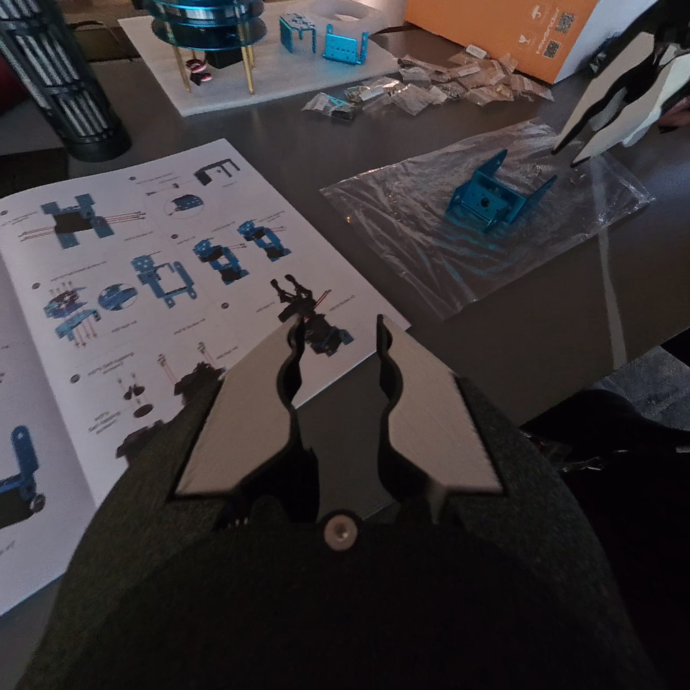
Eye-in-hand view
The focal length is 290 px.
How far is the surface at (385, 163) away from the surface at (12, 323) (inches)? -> 13.1
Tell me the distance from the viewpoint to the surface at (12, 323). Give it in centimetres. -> 18.8
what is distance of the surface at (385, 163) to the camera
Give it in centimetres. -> 30.3
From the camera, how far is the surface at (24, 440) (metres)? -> 0.156
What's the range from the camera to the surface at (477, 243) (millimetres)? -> 256
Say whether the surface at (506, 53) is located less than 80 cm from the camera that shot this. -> Yes.
